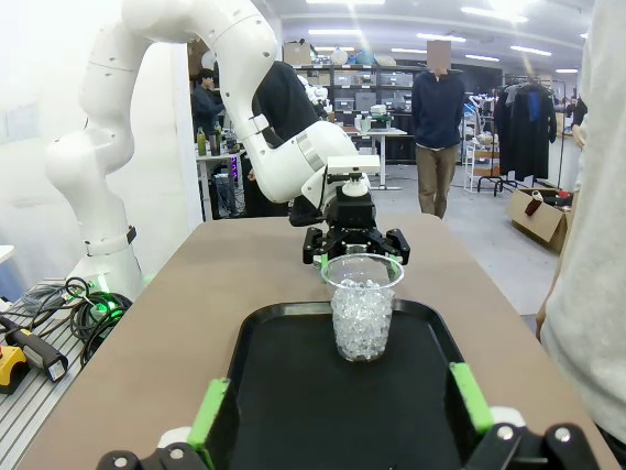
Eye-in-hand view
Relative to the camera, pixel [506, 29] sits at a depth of 5.00 metres.
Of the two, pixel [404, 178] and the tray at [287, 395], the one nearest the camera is the tray at [287, 395].
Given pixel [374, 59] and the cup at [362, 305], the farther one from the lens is pixel [374, 59].
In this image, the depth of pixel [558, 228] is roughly 2.69 metres.
